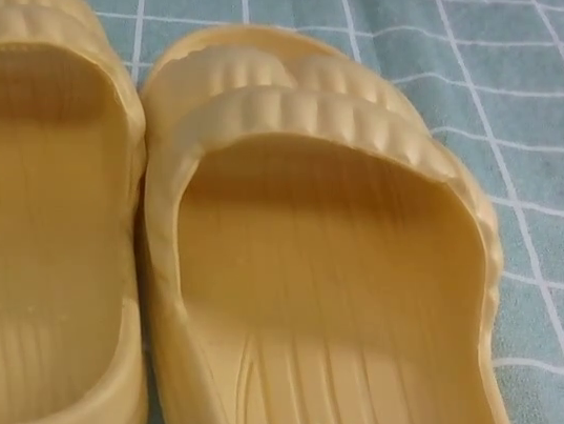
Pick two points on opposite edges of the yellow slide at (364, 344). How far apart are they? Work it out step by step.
Real size: about 9.3 cm
Edges: (154, 361), (492, 334)
Apparent size = sqrt((492 - 154)^2 + (361 - 334)^2) = 339 px
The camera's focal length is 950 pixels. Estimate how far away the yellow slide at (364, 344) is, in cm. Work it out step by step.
Distance = focal length * real size / apparent size = 950 * 9.3 / 339 = 26.1 cm
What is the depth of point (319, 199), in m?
0.32
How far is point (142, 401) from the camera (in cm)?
24.9
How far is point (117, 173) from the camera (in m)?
0.30
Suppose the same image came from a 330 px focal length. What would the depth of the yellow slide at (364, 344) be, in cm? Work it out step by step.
Distance = focal length * real size / apparent size = 330 * 9.3 / 339 = 9.1 cm
